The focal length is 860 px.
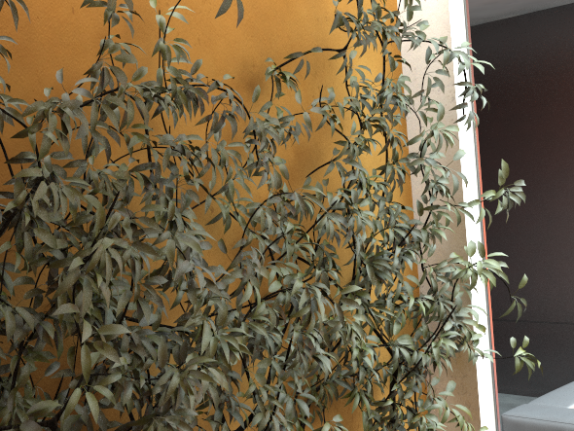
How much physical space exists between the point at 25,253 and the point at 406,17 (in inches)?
88.3

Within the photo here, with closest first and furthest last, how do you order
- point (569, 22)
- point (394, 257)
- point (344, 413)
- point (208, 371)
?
point (208, 371)
point (394, 257)
point (344, 413)
point (569, 22)

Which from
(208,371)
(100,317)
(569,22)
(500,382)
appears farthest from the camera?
(500,382)

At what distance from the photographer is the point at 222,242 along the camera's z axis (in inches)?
108

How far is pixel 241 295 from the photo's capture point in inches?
98.1

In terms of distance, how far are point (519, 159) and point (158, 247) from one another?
477 cm

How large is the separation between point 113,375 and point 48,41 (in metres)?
1.05

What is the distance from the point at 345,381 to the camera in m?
3.26

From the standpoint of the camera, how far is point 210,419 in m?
2.47

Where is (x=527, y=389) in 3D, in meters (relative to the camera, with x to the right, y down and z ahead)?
(1.92, 1.39, 7.03)

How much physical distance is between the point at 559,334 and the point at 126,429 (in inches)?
203

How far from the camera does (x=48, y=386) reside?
7.97 ft

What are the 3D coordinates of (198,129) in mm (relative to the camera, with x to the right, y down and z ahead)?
(-298, -289, 2900)

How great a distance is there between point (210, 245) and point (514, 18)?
4.90 m

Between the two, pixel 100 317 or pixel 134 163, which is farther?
pixel 134 163

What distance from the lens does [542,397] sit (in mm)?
4333

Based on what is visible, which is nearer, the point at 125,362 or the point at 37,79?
the point at 125,362

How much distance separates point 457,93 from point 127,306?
192 centimetres

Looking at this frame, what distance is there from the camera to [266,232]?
2.85m

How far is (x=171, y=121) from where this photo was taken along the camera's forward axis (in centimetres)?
281

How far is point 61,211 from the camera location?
2282 millimetres

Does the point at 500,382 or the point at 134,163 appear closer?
the point at 134,163

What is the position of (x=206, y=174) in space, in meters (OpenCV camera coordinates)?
(-0.27, -0.14, 2.92)
